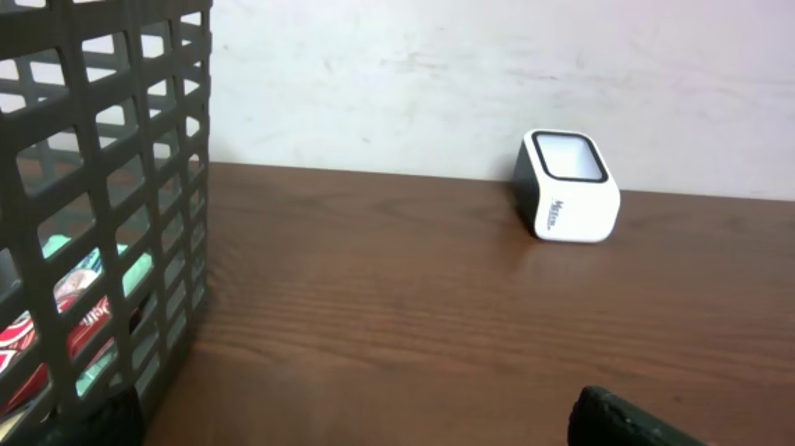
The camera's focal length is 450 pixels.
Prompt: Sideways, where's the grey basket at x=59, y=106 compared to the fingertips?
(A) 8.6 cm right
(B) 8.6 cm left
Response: (B)

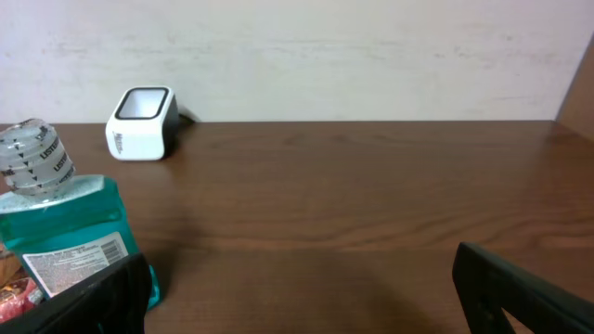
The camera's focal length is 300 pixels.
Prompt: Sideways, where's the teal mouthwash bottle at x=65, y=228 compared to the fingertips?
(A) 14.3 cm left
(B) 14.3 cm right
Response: (A)

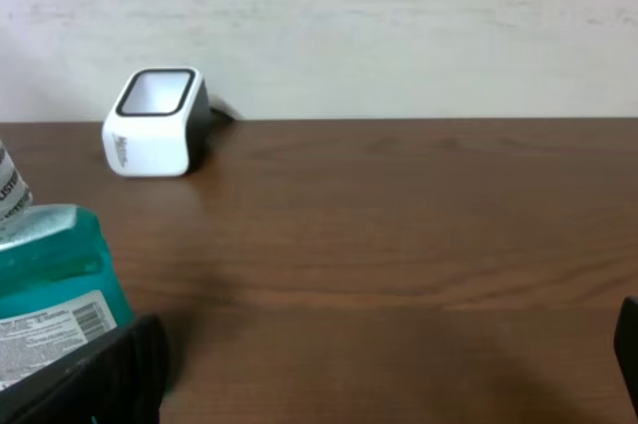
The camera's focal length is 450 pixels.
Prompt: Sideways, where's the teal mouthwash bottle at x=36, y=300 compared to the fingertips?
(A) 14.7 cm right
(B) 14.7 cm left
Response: (B)

